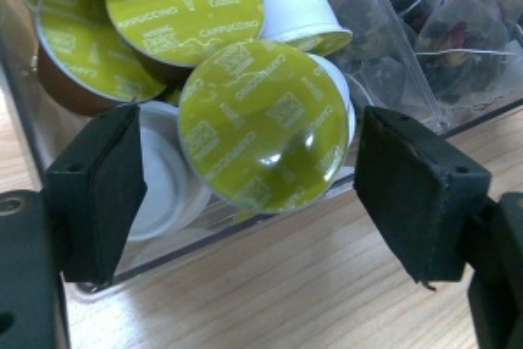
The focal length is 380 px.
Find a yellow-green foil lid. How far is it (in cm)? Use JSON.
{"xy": [264, 116], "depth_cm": 11.2}
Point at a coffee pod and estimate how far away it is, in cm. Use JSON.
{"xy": [302, 25], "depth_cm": 13.9}
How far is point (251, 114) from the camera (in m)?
0.11
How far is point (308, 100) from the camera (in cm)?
11.7
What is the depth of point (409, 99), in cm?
16.0
